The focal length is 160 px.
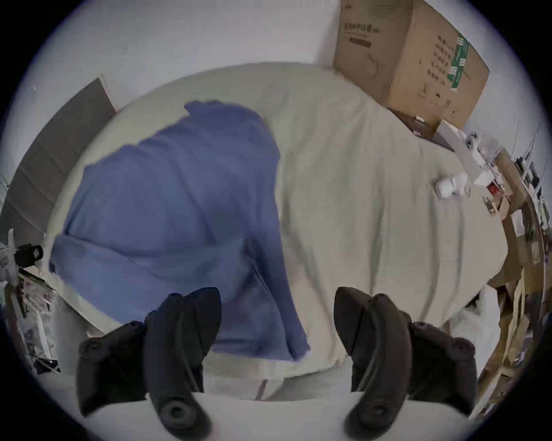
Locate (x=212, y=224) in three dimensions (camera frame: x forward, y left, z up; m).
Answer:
(0.211, 0.086, -0.006)

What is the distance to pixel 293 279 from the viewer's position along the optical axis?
169 mm

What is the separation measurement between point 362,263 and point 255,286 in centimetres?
13.0

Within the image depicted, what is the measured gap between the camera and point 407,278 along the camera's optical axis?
6.29 inches

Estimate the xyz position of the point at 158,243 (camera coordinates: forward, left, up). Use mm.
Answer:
(195, 170, -32)

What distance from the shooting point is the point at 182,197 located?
0.22m

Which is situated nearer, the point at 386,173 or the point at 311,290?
the point at 311,290

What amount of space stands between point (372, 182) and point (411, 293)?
0.576ft

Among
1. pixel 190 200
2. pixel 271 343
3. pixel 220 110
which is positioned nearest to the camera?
pixel 271 343

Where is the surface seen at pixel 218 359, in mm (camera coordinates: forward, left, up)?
(129, 63, -151)

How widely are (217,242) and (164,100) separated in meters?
0.68

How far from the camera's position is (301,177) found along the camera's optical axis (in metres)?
0.23

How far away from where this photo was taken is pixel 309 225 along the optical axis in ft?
0.64

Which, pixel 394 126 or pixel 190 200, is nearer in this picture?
pixel 190 200

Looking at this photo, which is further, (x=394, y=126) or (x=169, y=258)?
(x=394, y=126)

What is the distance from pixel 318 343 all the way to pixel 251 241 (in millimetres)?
145

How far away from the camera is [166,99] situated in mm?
446

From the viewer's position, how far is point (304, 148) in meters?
0.25

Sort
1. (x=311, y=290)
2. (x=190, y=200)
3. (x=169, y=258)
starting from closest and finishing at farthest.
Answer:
(x=311, y=290) → (x=169, y=258) → (x=190, y=200)

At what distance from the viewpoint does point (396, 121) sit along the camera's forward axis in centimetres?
34.3

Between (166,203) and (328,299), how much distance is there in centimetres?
25.4

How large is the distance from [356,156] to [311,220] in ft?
0.52

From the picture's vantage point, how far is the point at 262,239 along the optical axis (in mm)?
204
